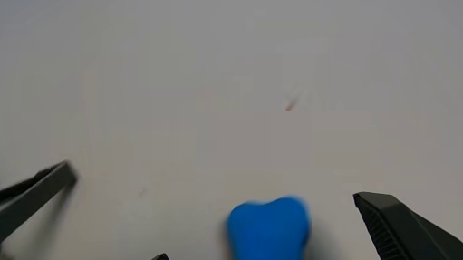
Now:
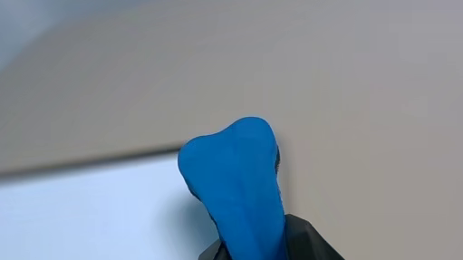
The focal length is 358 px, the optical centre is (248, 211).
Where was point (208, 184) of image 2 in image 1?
moved
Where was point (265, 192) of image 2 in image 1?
moved
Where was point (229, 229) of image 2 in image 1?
moved
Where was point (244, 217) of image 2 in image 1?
moved
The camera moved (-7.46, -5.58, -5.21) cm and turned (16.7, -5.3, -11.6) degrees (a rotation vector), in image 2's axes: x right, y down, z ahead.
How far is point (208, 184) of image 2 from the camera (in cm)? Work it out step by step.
In image 1: it moved, so can't triangulate
Estimated depth ~ 12.5 cm
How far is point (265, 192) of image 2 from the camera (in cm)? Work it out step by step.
In image 1: it moved, so can't triangulate
Estimated depth ~ 12.4 cm
